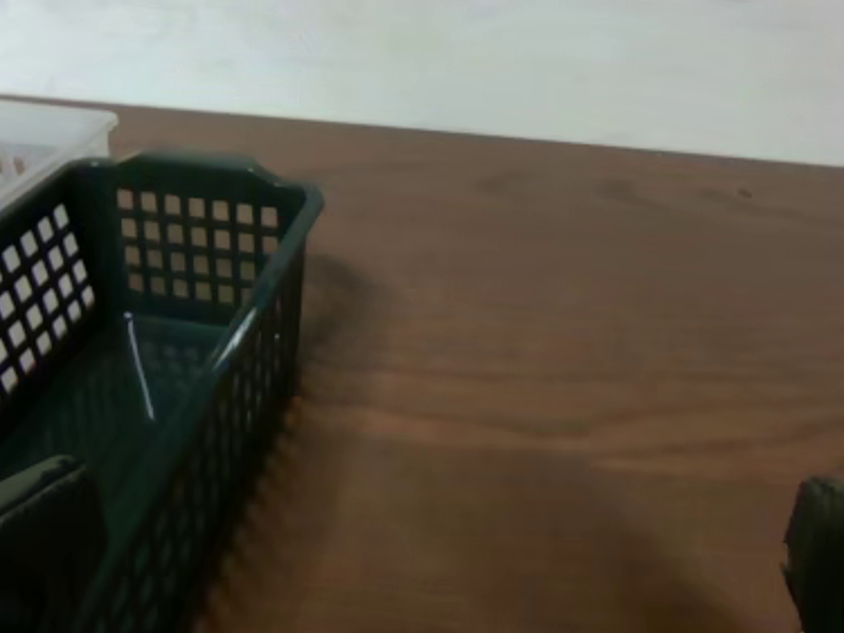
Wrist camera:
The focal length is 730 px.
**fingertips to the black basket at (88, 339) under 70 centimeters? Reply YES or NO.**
YES

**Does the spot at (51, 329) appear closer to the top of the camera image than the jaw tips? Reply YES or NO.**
YES

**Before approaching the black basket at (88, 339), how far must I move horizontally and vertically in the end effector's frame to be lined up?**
left: 17.8 centimeters, then down: 11.8 centimeters

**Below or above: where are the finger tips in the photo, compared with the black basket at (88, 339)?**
below

